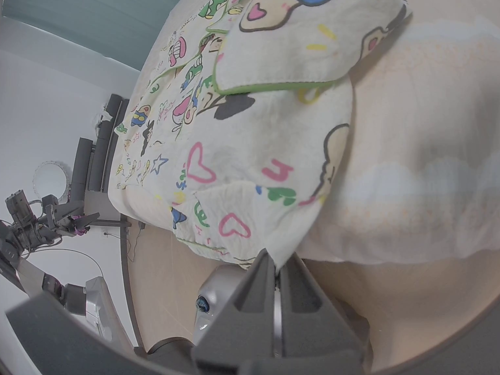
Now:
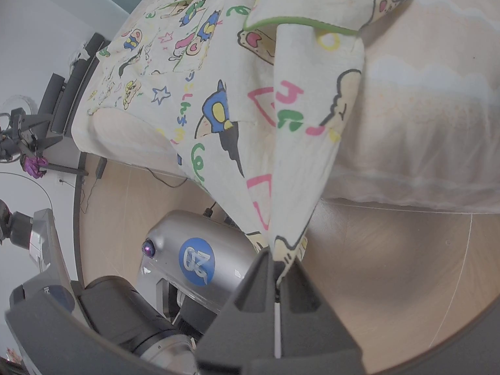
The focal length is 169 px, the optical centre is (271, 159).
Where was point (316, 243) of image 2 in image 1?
[367, 271]
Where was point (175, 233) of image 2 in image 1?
[226, 289]
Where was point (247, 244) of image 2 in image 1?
hidden
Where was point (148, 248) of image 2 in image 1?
[202, 304]
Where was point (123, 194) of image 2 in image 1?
[168, 243]
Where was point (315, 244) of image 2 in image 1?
[366, 272]
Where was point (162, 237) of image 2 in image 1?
[213, 293]
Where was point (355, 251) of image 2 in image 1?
[409, 274]
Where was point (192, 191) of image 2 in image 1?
hidden
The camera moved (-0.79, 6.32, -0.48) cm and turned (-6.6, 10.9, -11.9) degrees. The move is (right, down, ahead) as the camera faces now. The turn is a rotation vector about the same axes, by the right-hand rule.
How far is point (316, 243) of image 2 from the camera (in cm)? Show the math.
Match in image 1: (367, 271)
Lens distortion: too large to triangulate
Estimated depth ≈ 44.6 cm
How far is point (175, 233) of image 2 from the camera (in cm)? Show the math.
Match in image 1: (226, 289)
Lens distortion: too large to triangulate
Estimated depth ≈ 32.5 cm
